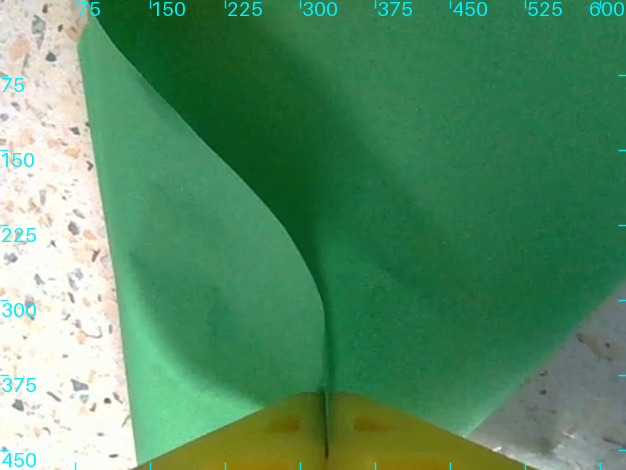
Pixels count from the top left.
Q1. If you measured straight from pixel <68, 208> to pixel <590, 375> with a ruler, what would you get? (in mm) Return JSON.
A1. {"result_mm": 97}

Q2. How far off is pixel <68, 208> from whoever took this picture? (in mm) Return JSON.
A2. {"result_mm": 116}

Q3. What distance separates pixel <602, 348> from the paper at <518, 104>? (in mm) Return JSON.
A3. {"result_mm": 39}

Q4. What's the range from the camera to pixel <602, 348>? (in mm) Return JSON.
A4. {"result_mm": 91}

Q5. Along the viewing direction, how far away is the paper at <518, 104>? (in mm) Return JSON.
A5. {"result_mm": 86}

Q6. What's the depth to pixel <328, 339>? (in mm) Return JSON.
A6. {"result_mm": 104}

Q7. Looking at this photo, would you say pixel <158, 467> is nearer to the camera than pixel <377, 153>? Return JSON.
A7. {"result": true}

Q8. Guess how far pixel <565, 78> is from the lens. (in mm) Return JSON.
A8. {"result_mm": 83}

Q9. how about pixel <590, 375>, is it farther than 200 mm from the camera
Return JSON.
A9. {"result": false}

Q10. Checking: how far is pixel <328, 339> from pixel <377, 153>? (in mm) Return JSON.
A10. {"result_mm": 33}

